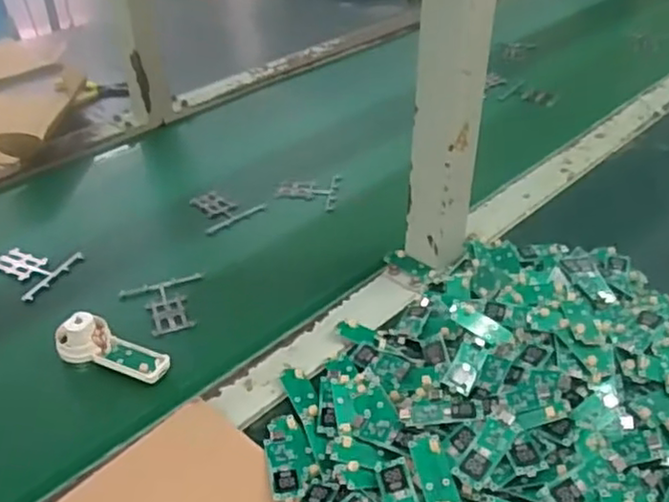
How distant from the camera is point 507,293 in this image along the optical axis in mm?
513

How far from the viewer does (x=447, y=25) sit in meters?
0.468

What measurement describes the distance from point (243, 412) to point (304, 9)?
1.007 m

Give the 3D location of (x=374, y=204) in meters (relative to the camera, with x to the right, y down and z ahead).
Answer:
(0.040, -0.048, 0.682)

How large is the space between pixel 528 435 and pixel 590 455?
0.038m

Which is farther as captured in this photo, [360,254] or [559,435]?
[360,254]

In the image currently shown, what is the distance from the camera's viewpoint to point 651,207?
0.662 m

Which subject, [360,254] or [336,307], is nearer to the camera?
[336,307]

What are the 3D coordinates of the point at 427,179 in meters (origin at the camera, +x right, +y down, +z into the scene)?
(0.075, -0.058, 0.540)

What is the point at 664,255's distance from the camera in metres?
0.614

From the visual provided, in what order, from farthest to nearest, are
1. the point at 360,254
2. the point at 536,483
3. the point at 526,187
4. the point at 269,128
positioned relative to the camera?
the point at 269,128 → the point at 526,187 → the point at 360,254 → the point at 536,483

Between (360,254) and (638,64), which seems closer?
(360,254)

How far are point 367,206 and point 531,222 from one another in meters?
0.161

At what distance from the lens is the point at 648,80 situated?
91.4 centimetres

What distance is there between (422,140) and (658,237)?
0.876 feet

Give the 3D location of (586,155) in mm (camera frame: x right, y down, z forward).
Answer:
(283, -108, 756)

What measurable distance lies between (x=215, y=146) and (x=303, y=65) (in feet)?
0.718

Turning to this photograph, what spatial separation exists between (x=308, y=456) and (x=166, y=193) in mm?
461

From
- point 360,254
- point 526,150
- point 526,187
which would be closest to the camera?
point 360,254

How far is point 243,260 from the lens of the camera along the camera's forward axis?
2.016ft

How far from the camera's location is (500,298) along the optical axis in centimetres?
51.0

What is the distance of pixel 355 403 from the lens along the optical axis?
44.8 centimetres

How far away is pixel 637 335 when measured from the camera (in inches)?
18.63
